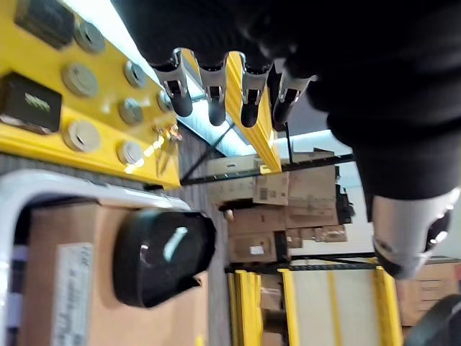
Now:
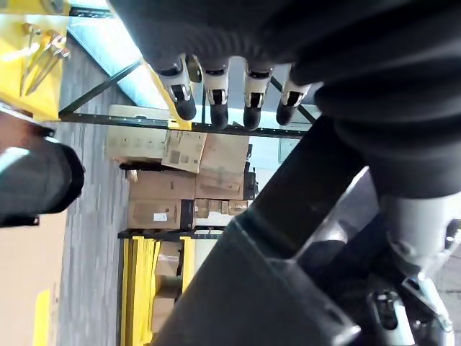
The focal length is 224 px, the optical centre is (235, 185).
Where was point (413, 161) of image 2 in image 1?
on the gripper
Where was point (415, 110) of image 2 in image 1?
on the gripper
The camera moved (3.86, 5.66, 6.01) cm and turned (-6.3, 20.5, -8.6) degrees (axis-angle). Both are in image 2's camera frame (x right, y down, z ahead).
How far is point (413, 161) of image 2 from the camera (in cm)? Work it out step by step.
Same point in image 1: it moves with the camera, so can't triangulate
Depth ≈ 6.7 cm
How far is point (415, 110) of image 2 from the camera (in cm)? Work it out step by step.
Same point in image 1: it moves with the camera, so can't triangulate
Depth ≈ 5.8 cm
